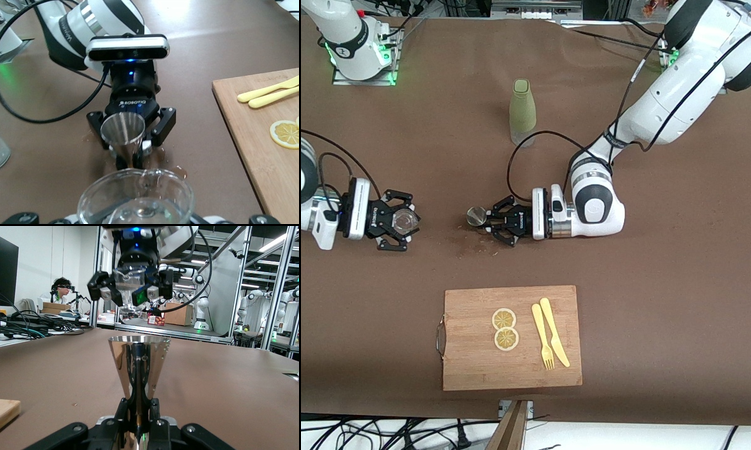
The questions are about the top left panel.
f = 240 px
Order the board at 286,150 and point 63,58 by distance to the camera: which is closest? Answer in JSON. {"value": "board at 286,150"}
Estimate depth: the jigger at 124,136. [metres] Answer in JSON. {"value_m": 0.276}
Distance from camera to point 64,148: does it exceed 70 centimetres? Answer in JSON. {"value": false}
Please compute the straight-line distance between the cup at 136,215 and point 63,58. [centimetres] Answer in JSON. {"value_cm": 35.6}
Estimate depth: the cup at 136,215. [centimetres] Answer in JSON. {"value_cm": 13.7}
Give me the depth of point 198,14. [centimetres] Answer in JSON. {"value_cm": 86.9}
